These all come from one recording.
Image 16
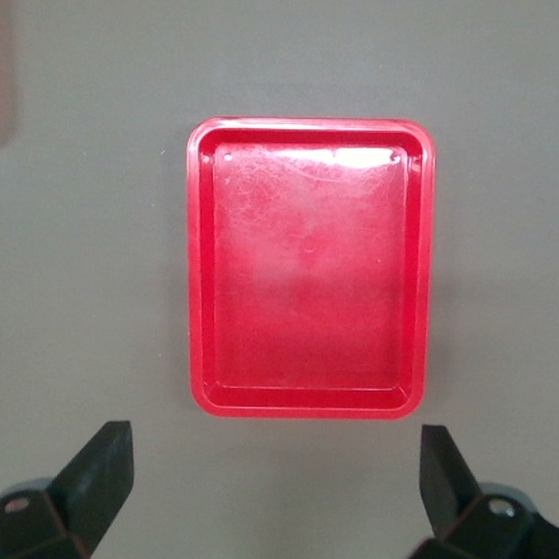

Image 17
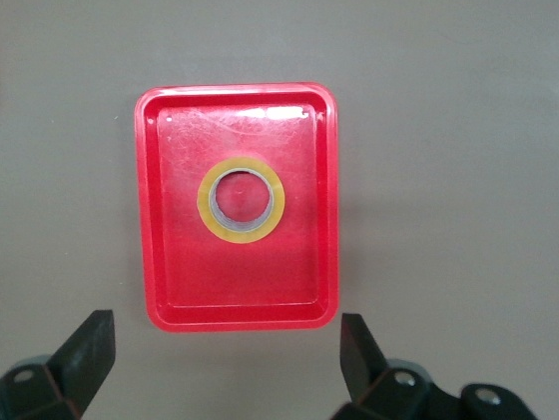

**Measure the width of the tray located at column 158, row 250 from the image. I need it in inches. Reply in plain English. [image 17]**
It's about 10.5 inches across.

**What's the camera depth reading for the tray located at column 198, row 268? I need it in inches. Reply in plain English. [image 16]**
Approximately 21.1 inches.

